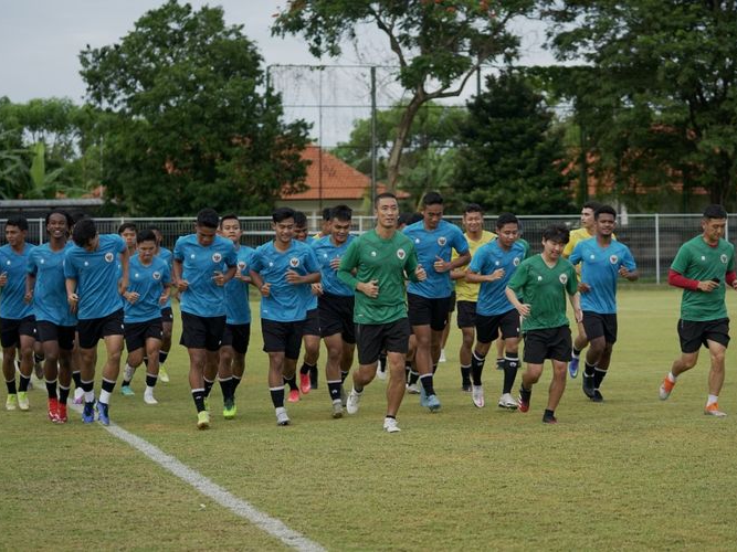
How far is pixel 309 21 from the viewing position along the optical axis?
47.0m

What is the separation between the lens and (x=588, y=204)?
617 inches

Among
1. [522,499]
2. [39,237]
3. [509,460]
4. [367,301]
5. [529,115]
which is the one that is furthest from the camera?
[529,115]

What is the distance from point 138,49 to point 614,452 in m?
39.7

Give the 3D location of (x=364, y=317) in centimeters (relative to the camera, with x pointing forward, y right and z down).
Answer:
(1166, -4, 38)

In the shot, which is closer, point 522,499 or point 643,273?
point 522,499

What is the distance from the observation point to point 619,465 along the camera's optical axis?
936 cm

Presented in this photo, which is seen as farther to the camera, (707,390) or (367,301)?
(707,390)

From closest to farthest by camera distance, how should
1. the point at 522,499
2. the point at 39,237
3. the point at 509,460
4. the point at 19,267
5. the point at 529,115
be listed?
the point at 522,499, the point at 509,460, the point at 19,267, the point at 39,237, the point at 529,115

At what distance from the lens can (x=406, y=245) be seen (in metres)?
11.7

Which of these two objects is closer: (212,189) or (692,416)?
(692,416)

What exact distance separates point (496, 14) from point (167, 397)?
3351cm

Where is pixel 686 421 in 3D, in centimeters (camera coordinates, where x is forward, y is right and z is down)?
(1181, 293, 134)

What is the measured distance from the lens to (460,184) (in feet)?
159

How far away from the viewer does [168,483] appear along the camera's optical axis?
8918 millimetres

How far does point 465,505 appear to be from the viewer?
8.01 metres

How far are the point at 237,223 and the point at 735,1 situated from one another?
35.5 meters

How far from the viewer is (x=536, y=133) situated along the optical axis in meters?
47.6

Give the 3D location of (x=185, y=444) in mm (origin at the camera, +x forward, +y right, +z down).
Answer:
(10809, -1543, 1417)

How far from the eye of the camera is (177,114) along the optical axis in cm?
4552

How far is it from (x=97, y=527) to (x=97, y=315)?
195 inches

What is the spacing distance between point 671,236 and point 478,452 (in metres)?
33.7

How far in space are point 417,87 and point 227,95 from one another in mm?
6963
